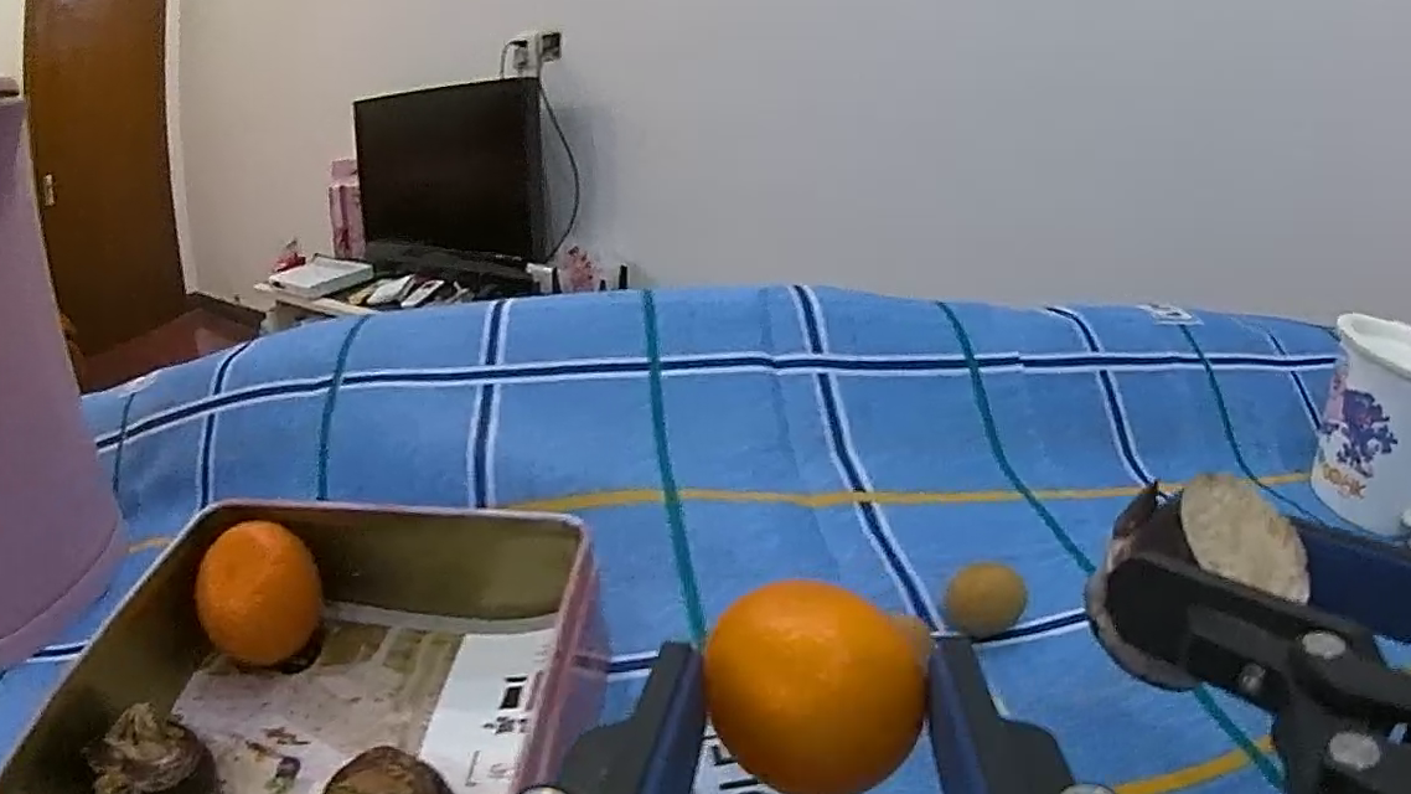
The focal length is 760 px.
If we cropped this photo down to only its right half, would the round fruit at pixel (985, 599) still be in it?
[A] no
[B] yes
B
To centre the metal tray at pixel (413, 561) in the shot, which way should the camera pan, left or right?
[A] left
[B] right
A
Does the round fruit at pixel (985, 599) miss out on being the less distant of it and the orange at pixel (812, 678) from the lens?
[A] no
[B] yes
B
If the camera faces along -z, as in OpenGL, which would have the larger z coordinate, the orange at pixel (812, 678) or the round fruit at pixel (985, 599)?
[A] the orange
[B] the round fruit
A
